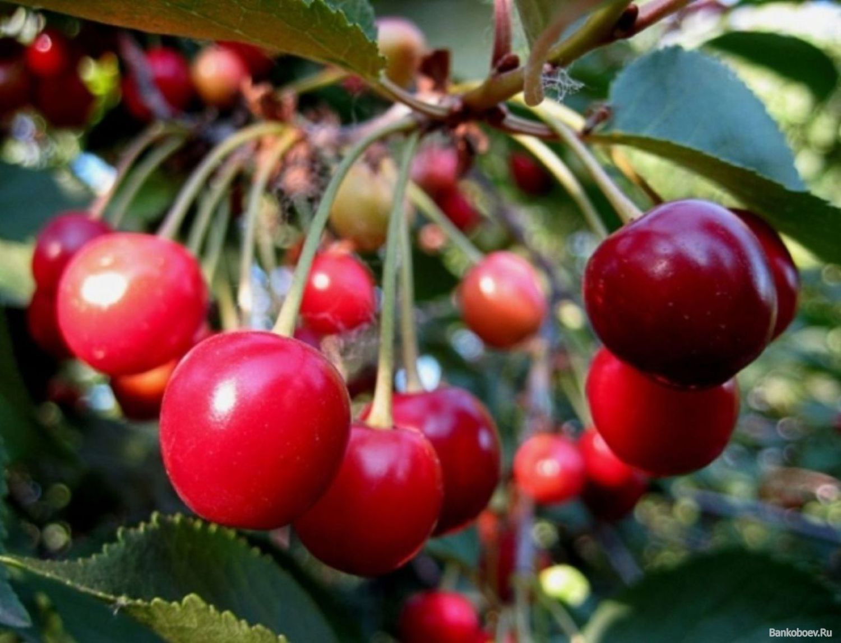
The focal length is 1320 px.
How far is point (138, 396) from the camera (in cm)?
17.8
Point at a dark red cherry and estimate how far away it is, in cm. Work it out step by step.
Pixel: (253, 428)
Edge pixels: (228, 525), (278, 335)
Apparent size = sqrt((278 - 228)^2 + (525 - 335)^2) = 196 px
Actual size: about 1.8 cm
Distance from the camera = focal length * actual size / apparent size = 1320 * 1.8 / 196 = 12.1 cm
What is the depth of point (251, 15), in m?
0.13
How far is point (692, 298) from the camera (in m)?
0.13
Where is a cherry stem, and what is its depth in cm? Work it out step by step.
Pixel: (389, 296)
Edge pixels: (377, 427), (410, 134)
Apparent size = sqrt((410 - 377)^2 + (427 - 134)^2) = 295 px
Actual size: about 3.3 cm
Distance from the camera = focal length * actual size / apparent size = 1320 * 3.3 / 295 = 14.8 cm
